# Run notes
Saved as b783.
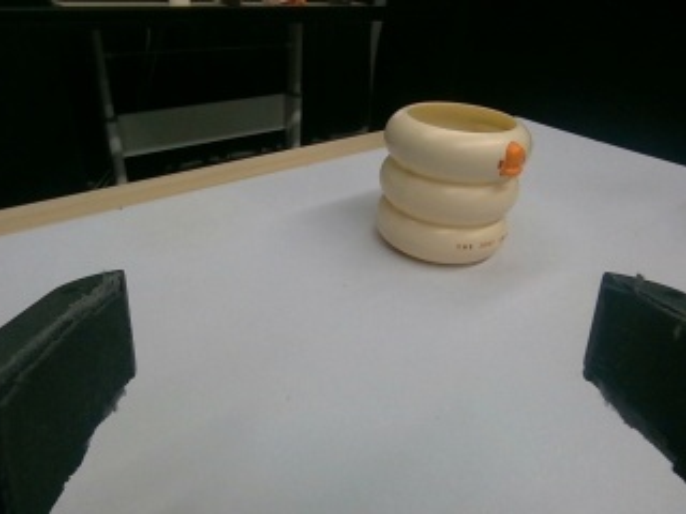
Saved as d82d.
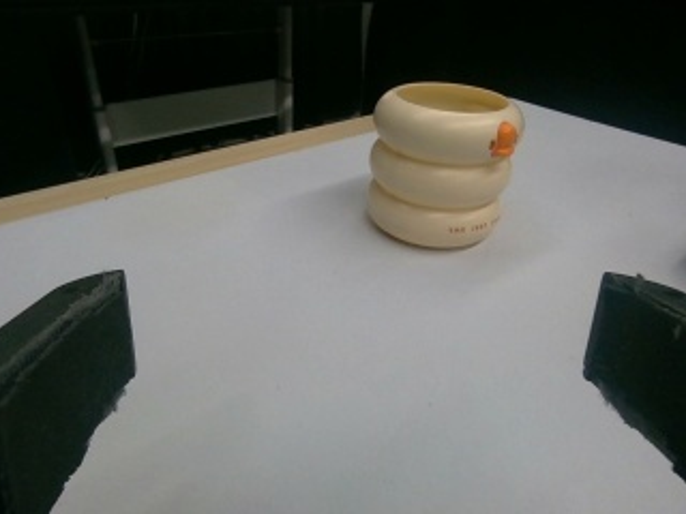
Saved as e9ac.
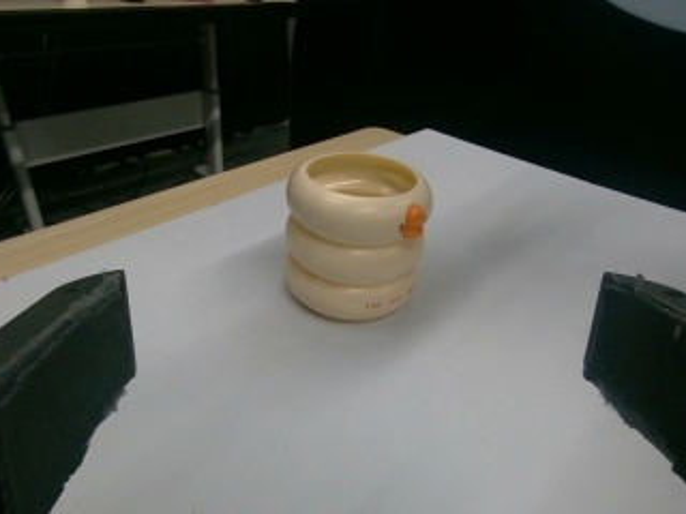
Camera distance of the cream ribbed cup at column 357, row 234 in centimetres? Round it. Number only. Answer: 30
